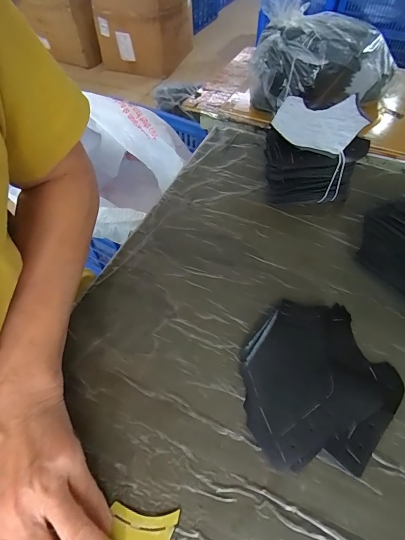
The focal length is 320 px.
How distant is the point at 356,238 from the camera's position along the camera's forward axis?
403 mm

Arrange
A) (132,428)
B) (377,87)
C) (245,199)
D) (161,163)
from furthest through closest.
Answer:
(161,163)
(377,87)
(245,199)
(132,428)

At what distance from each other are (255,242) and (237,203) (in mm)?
71

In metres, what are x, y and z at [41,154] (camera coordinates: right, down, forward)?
(-0.122, -0.089, 0.245)

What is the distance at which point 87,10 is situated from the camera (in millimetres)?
1990

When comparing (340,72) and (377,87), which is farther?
(377,87)

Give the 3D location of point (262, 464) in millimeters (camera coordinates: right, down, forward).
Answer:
(51, 162, 280)

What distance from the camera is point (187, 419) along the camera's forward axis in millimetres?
298

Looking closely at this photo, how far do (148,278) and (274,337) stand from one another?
0.510ft

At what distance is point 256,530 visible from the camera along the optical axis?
0.846 ft

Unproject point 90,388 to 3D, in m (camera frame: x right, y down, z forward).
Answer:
(-0.103, 0.108, 0.310)

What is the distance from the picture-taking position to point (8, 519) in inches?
8.51

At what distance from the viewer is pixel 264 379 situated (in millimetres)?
305

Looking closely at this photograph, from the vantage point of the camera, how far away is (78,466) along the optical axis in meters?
0.241

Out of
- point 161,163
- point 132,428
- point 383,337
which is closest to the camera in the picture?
point 132,428

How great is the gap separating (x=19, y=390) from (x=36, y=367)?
0.018 metres

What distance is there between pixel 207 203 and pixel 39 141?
236 millimetres

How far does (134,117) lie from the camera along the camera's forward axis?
0.778 metres

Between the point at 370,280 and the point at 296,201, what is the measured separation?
137mm

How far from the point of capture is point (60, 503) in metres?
0.222

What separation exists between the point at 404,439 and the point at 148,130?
74.6 centimetres

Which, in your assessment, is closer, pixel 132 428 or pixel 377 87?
pixel 132 428

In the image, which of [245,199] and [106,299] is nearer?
[106,299]
